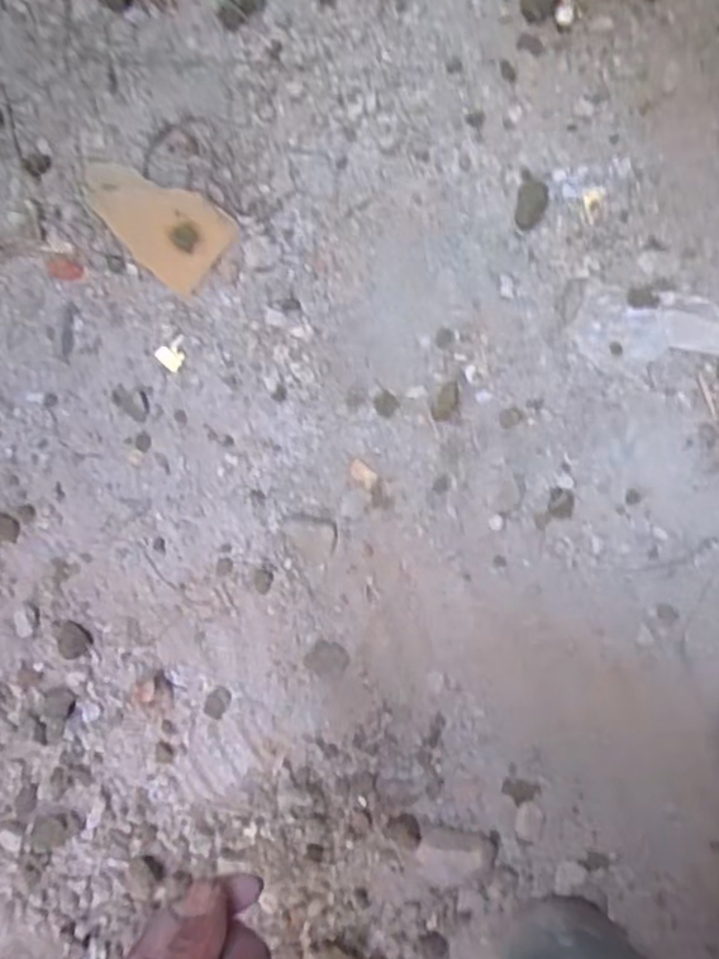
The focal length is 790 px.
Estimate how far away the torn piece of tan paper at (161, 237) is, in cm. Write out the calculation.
Opposite edges: (87, 163), (216, 264)
Physical size ≈ 10.6 cm
Size in the image = √((216 − 87)² + (264 − 163)²) = 164 px
Distance from the camera = focal length × physical size / size in the image = 790 × 10.6 / 164 = 51.1 cm
